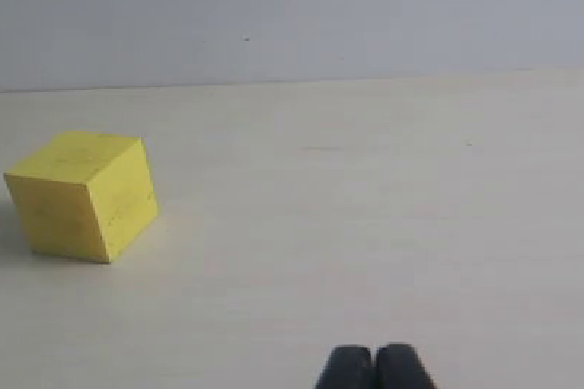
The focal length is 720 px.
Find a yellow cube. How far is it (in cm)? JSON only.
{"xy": [83, 197], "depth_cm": 43.9}
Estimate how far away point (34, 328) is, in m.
0.415
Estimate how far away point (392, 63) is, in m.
0.690
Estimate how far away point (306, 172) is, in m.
0.553
